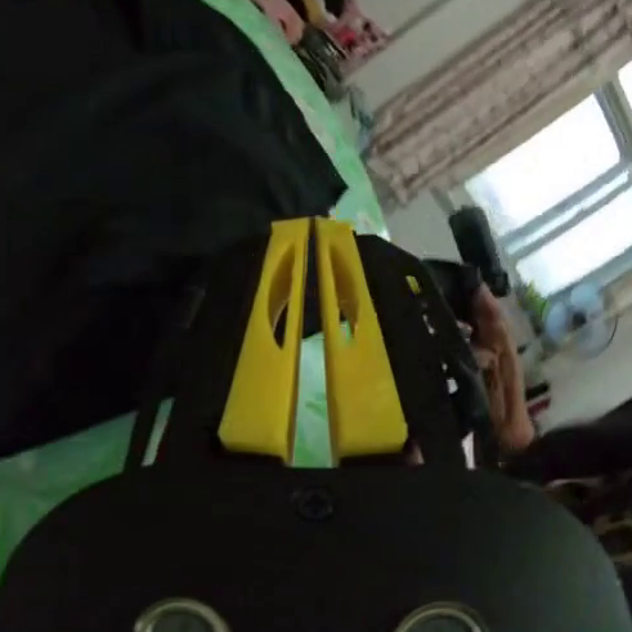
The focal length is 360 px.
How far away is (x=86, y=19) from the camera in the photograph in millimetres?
219

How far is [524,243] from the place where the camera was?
333.2 centimetres

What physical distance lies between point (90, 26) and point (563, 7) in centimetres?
283.9

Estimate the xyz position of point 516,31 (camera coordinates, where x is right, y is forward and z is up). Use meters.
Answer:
(1.414, 1.694, 1.805)

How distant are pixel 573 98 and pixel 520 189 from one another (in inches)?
42.89

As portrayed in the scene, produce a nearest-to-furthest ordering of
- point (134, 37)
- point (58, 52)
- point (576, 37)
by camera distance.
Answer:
point (58, 52), point (134, 37), point (576, 37)

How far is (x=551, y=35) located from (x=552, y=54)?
0.157m

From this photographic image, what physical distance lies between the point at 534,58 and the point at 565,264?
90.36 inches

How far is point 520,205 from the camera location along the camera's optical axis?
10.130 ft

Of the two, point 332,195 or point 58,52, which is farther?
point 332,195

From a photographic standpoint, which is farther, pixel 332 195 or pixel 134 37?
pixel 332 195

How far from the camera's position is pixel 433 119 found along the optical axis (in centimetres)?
219.6

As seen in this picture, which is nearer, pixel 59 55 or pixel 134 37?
pixel 59 55

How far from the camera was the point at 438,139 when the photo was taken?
2320mm

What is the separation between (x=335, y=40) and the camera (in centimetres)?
213.9

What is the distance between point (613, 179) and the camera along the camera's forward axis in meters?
2.705

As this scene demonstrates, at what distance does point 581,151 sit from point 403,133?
1934 millimetres

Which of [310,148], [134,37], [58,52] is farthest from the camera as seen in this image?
[310,148]

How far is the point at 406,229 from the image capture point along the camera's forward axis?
3.015 m

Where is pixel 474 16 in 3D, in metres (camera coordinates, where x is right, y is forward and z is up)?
(1.186, 1.817, 2.036)

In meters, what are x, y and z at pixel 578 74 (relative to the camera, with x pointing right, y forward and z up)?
(1.943, 1.783, 1.583)

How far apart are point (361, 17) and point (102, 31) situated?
2.681 m

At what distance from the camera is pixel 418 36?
2.029 metres
